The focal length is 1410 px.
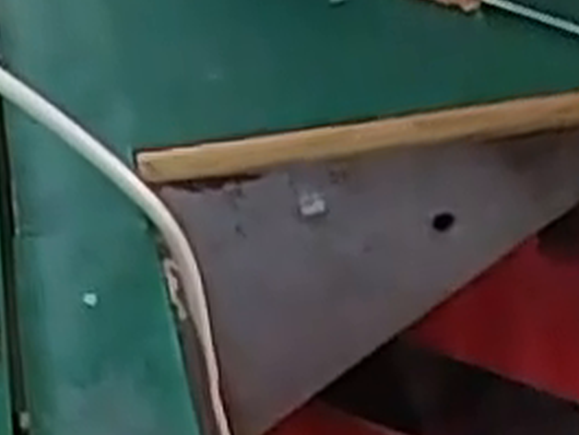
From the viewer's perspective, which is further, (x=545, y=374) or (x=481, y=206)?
(x=545, y=374)

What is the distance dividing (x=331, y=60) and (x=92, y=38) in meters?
0.109

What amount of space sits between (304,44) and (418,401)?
2.497ft

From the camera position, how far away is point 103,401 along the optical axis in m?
0.439

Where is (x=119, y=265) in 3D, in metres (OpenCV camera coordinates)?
(-0.061, 0.017, 0.503)

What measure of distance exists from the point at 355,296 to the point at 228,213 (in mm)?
81

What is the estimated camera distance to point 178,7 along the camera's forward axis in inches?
26.19

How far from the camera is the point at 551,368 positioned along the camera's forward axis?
877 mm

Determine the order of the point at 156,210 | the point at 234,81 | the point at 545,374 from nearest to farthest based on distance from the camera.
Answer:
the point at 156,210 < the point at 234,81 < the point at 545,374

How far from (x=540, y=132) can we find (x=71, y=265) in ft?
0.712

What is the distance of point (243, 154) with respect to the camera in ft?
1.864

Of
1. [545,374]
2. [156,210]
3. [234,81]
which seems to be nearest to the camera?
[156,210]

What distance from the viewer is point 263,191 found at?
1.907 feet

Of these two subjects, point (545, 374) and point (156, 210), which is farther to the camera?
point (545, 374)

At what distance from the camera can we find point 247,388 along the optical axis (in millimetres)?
644

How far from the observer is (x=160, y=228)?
523 mm

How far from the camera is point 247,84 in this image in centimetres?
62.7

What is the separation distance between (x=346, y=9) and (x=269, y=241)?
0.131 meters

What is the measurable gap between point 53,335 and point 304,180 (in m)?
0.153

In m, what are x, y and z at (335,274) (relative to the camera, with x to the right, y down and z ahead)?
(0.020, 0.025, 0.623)

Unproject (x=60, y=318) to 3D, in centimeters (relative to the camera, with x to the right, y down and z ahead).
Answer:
(-7.8, 3.4, 47.7)

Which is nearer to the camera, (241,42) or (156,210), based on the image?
(156,210)

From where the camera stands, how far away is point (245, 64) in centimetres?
63.0
